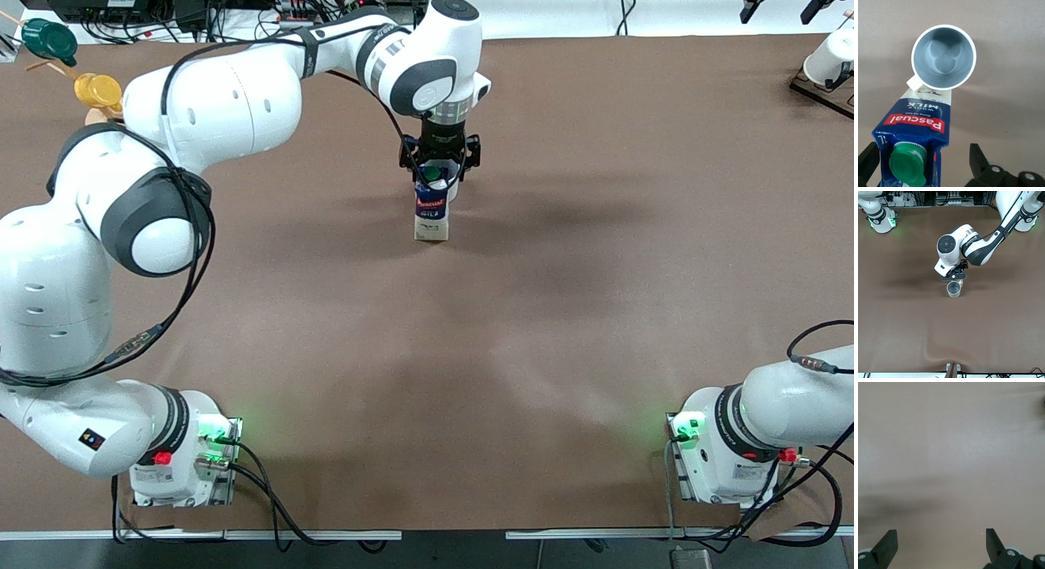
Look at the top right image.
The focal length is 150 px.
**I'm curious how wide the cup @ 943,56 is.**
8.0 centimeters or so.

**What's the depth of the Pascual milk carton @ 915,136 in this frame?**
Roughly 12.2 centimeters from the viewpoint.

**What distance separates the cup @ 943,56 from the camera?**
Around 27.7 centimeters.

